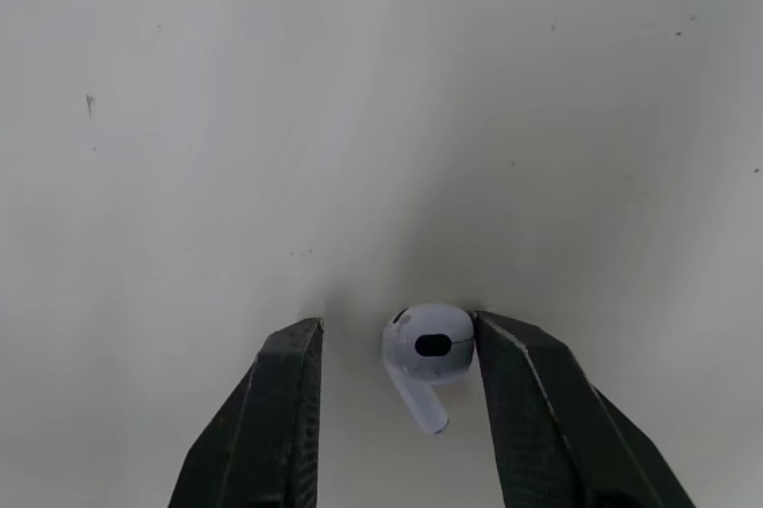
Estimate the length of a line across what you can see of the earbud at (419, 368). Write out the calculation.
Physical size ≈ 1.6 cm
Opposite edges: (386, 368), (467, 368)
Size in the image = 467 − 386 = 81 px
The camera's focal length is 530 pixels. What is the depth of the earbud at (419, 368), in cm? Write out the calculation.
Depth = focal length × physical size ÷ size in the image = 530 × 1.6 ÷ 81 = 10.5 cm
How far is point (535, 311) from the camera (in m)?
0.10
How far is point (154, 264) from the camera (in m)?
0.11
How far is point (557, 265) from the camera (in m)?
0.10
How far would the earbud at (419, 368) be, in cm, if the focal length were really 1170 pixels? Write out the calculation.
Depth = focal length × physical size ÷ size in the image = 1170 × 1.6 ÷ 81 = 23.1 cm
